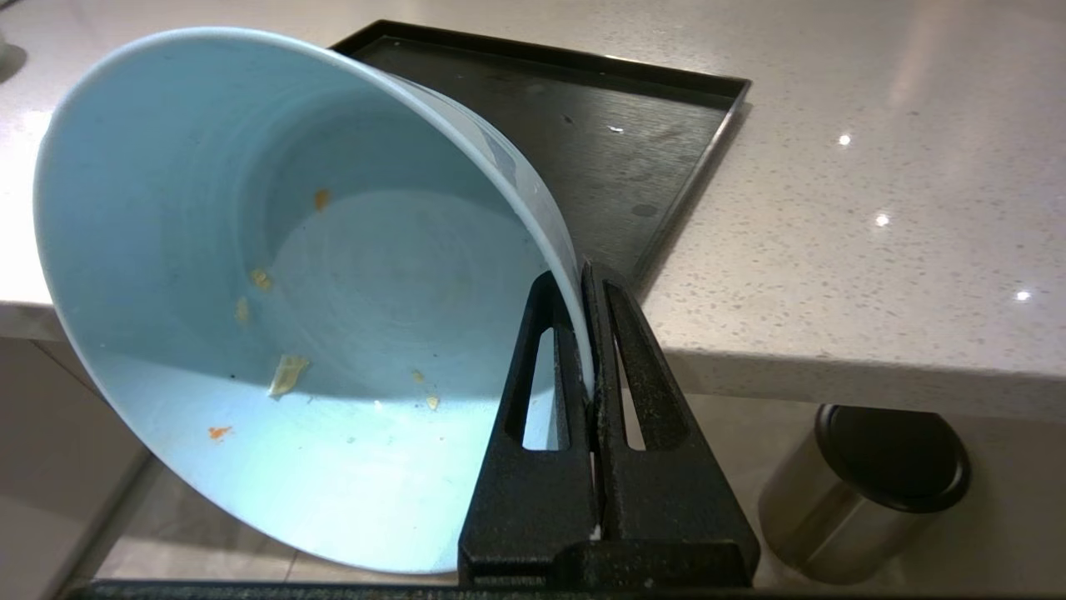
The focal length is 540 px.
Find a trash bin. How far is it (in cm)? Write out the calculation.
Position in the image: (871, 476)
Endpoints: (812, 431), (907, 543)
Size in the image = √((907 − 812)² + (543 − 431)²) = 147 px
True size ≈ 21.6 cm
Distance from the camera = focal length × true size / size in the image = 540 × 21.6 / 147 = 79.3 cm
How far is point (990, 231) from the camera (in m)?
0.289
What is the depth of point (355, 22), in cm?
55.2
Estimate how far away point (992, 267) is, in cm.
27.1
